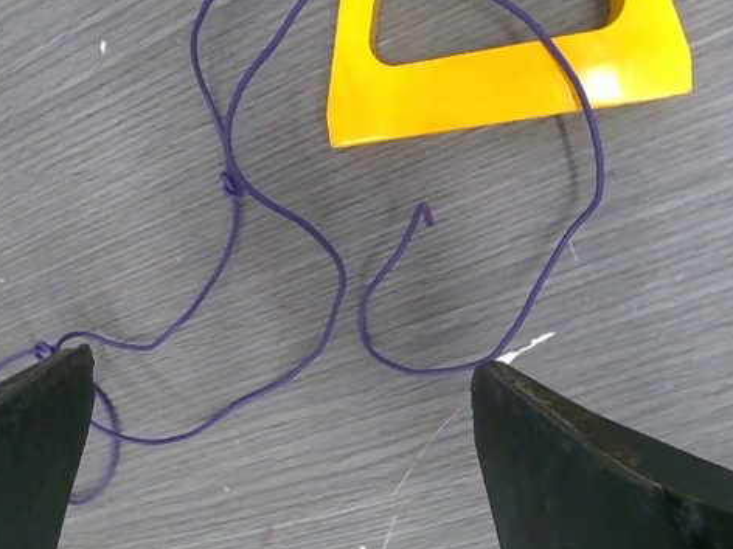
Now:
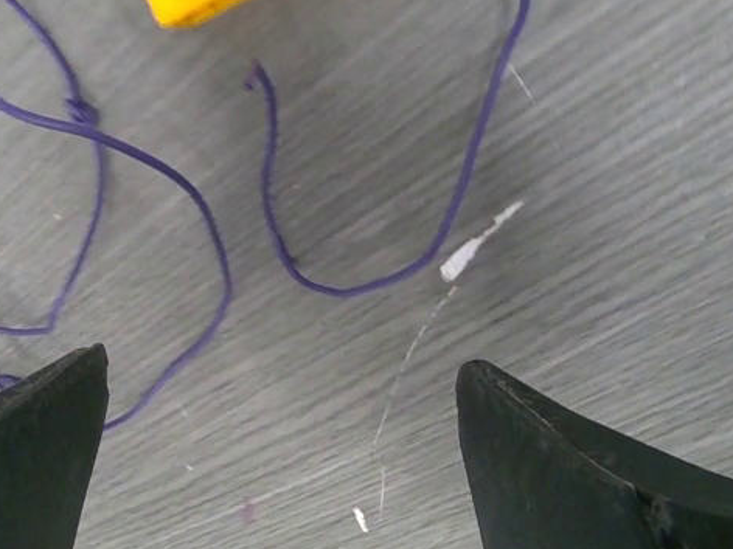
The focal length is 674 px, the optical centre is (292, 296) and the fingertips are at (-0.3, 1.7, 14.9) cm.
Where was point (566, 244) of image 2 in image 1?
[577, 370]
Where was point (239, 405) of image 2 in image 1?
[288, 443]
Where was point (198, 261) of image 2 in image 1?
[289, 321]
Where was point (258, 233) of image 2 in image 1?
[347, 311]
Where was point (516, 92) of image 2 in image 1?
[567, 256]
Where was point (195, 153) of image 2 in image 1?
[314, 239]
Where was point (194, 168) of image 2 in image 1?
[310, 250]
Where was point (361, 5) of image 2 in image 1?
[473, 169]
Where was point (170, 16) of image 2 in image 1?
[342, 141]
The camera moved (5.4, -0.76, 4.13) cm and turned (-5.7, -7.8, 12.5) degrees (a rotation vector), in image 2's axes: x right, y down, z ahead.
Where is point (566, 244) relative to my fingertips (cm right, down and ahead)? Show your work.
In image 1: (577, 370)
Lens distortion: small
Corrected for the turn = (577, 370) rotated by (5.7, 7.8, -12.5) degrees = (694, 228)
Disparity in x = 694 − 566 = 128 px
Pixels from centre = 694 − 292 = 402 px
Depth = (focal length × move right − pixels from centre × move ahead) ÷ disparity = (674 × 5.4 − 402 × 4.13) ÷ 128 = (3639.6 − 1660.26) ÷ 128 = 1979.34 ÷ 128 = 15.5 cm
Right of the camera = (x − centre x) × depth ÷ focal length = (566 − 292) × 15.5 ÷ 674 = 6.3 cm
Down from the camera = (y − centre y) × depth ÷ focal length = (244 − 296) × 15.5 ÷ 674 = -1.2 cm
Offset = (right, down, depth) − fingertips = (6.3, -1.2, 15.5) − (-0.3, 1.7, 14.9) = (6.6, -2.9, 0.6) cm
If I closed now, would that point be between the fingertips? no
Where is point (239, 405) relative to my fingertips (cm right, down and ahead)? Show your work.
In image 1: (288, 443)
Lens distortion: small
Corrected for the turn = (288, 443) rotated by (5.7, 7.8, -12.5) degrees = (404, 363)
Disparity in x = 404 − 239 = 165 px
Pixels from centre = 404 − 292 = 112 px
Depth = (focal length × move right − pixels from centre × move ahead) ÷ disparity = (674 × 5.4 − 112 × 4.13) ÷ 165 = (3639.6 − 462.56) ÷ 165 = 3177.04 ÷ 165 = 19.3 cm
Right of the camera = (x − centre x) × depth ÷ focal length = (239 − 292) × 19.3 ÷ 674 = -1.5 cm
Down from the camera = (y − centre y) × depth ÷ focal length = (405 − 296) × 19.3 ÷ 674 = 3.1 cm
Offset = (right, down, depth) − fingertips = (-1.5, 3.1, 19.3) − (-0.3, 1.7, 14.9) = (-1.2, 1.4, 4.4) cm
If I closed now, would that point be between the fingertips? no
